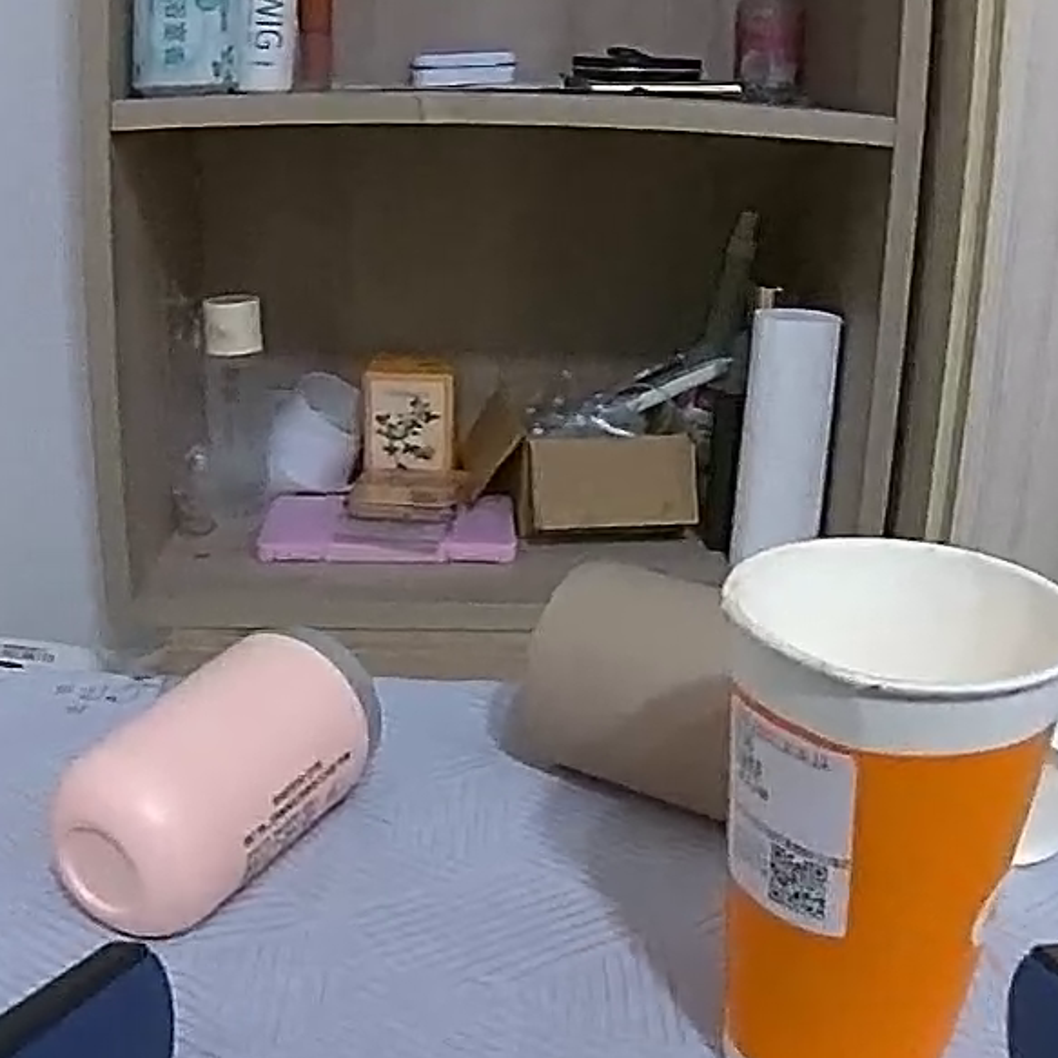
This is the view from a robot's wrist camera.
I'm wondering whether the pink cup is less wide than 0.14 meters.
Answer:
Yes.
